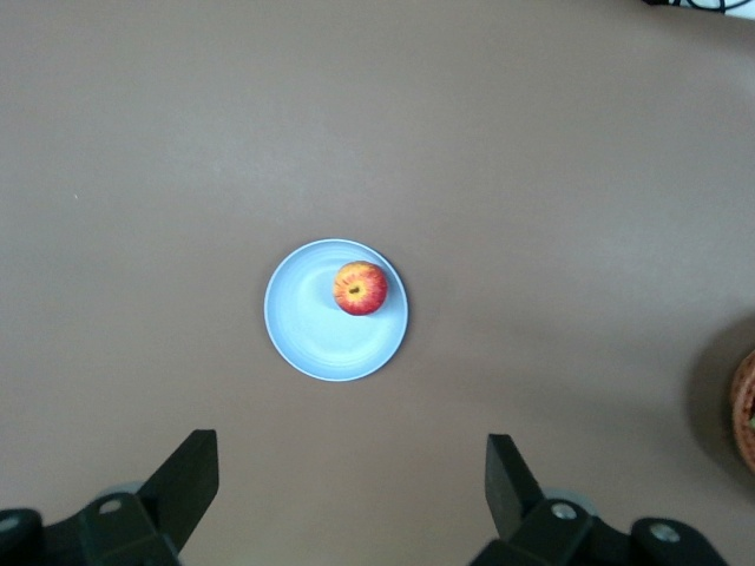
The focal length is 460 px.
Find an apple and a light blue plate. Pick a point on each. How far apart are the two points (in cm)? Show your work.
Apple: pixel (360, 285), depth ≈ 59.2 cm
Light blue plate: pixel (332, 344), depth ≈ 66.0 cm
Offset across the image ≈ 9.5 cm
Depth offset = 66.0 − 59.2 = 6.8 cm
Straight-line distance = √(offset across the image² + depth offset²) = √(9.5² + 6.8²) = 11.7 cm
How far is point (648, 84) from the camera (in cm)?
59.7
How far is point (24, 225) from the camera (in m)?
0.683
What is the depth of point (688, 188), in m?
0.606
